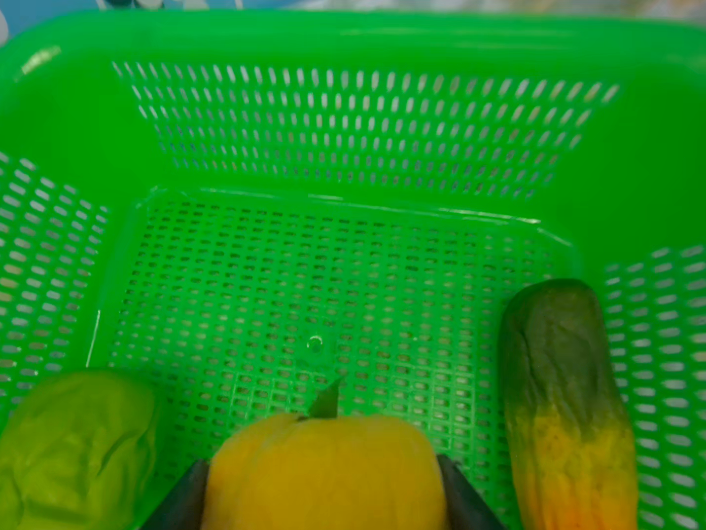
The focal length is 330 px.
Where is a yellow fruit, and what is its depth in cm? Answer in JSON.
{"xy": [327, 512], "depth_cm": 7.1}
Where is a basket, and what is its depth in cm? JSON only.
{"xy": [327, 128], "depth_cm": 18.3}
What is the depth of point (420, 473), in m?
0.08
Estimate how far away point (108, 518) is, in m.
0.14
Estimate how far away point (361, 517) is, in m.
0.07
